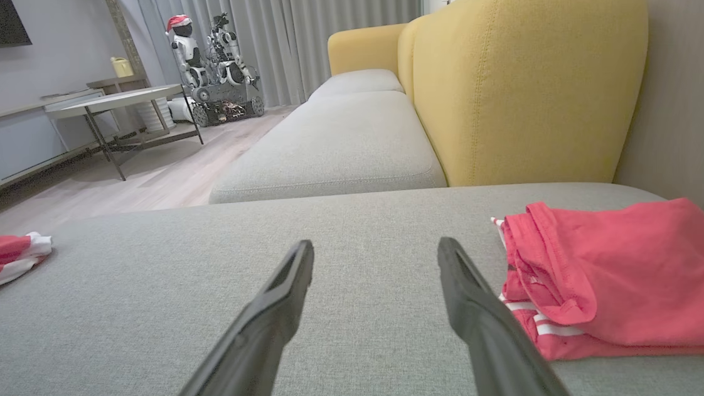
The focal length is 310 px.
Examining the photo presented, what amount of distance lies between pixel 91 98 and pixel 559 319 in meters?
3.236

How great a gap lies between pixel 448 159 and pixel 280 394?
60.0cm

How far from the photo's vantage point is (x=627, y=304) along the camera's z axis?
8.42 inches

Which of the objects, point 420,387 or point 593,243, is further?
point 593,243

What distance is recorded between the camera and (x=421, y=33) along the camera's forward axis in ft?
3.986

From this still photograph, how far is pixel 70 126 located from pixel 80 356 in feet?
9.137

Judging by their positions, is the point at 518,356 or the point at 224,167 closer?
the point at 518,356

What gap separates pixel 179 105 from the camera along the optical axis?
3542 millimetres

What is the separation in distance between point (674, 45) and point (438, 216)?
0.477 metres

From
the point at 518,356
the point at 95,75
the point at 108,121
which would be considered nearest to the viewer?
the point at 518,356

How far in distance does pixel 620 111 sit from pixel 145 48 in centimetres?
436.9

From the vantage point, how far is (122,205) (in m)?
1.633

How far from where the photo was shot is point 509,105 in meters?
0.535

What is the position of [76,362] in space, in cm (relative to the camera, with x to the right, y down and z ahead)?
(-25.2, 15.0, 27.4)

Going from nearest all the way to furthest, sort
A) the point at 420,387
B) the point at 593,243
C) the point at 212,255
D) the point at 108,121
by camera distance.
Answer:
1. the point at 420,387
2. the point at 593,243
3. the point at 212,255
4. the point at 108,121

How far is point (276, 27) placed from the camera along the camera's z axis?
11.855 ft

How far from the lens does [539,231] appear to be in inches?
10.49

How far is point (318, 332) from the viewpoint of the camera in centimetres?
26.2

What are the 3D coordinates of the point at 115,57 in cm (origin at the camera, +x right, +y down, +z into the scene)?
(-224.9, -133.3, 309.6)

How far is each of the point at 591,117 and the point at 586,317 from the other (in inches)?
18.67

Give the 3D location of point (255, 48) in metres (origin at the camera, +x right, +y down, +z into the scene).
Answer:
(-1.098, -1.701, 3.707)

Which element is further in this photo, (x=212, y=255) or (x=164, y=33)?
(x=164, y=33)

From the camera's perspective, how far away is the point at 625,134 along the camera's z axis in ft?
1.775
